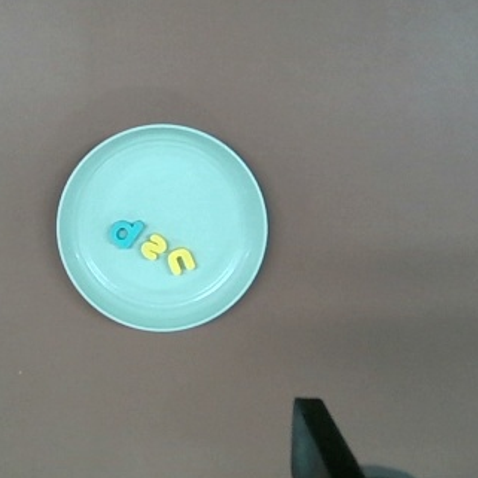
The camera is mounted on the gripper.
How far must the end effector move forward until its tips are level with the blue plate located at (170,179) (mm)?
That'd be 398 millimeters.
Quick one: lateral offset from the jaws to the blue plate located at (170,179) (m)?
That's 0.019 meters to the right.
